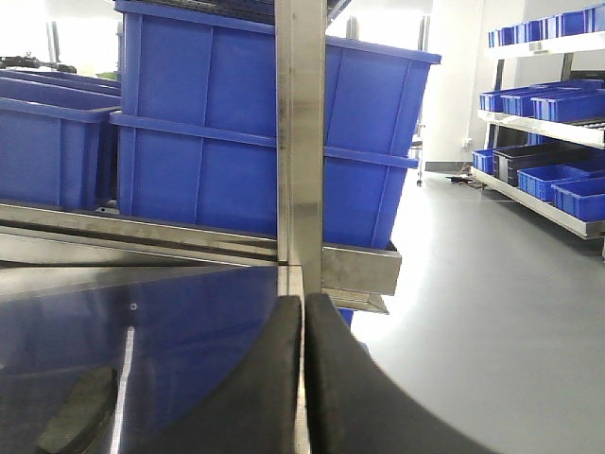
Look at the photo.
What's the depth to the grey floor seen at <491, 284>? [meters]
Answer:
2.312m, roughly.
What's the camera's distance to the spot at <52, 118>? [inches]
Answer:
Looks like 26.1in.
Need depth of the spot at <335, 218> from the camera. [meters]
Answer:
The depth is 0.752m.
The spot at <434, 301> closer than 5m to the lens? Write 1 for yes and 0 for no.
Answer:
1
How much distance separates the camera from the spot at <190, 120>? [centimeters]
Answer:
About 69.5cm.
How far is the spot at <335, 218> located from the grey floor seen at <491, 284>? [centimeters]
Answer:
I get 181.4cm.
